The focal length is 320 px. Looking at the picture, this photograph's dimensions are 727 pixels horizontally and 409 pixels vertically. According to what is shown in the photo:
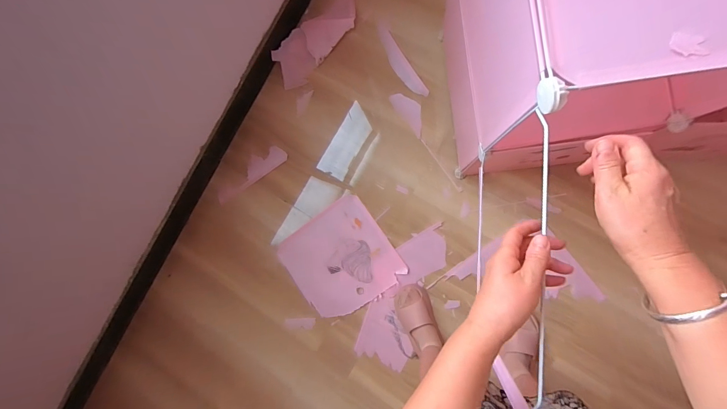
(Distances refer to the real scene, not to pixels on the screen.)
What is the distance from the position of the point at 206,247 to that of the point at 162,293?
0.27 m

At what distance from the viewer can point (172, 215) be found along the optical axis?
1.13 metres

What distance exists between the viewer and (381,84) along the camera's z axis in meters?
1.11

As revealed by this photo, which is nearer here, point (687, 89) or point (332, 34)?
point (687, 89)

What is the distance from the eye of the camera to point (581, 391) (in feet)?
3.16

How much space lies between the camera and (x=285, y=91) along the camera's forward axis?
1160 millimetres

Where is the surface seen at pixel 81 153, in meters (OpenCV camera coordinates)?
(-0.667, -0.120, 0.756)

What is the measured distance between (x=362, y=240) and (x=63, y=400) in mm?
1360

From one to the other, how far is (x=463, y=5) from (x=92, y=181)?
37.41 inches

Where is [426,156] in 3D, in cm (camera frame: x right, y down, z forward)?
(21.1, -16.0, 106.3)

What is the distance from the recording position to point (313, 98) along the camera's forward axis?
3.790 ft

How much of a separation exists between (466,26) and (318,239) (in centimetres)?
77.1

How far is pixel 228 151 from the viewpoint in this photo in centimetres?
119.0

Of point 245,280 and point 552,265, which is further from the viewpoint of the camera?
point 245,280

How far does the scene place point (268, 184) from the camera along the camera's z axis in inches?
45.25

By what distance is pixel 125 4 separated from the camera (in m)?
1.03

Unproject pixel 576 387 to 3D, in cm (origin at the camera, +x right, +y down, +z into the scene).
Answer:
(64.8, 55.6, 96.7)

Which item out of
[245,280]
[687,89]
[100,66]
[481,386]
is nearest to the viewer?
[481,386]

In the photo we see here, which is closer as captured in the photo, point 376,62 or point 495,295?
point 495,295

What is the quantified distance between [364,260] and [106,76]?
3.074ft

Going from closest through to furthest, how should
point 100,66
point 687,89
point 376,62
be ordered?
point 687,89 → point 100,66 → point 376,62

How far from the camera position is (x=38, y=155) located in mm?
615

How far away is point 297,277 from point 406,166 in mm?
537
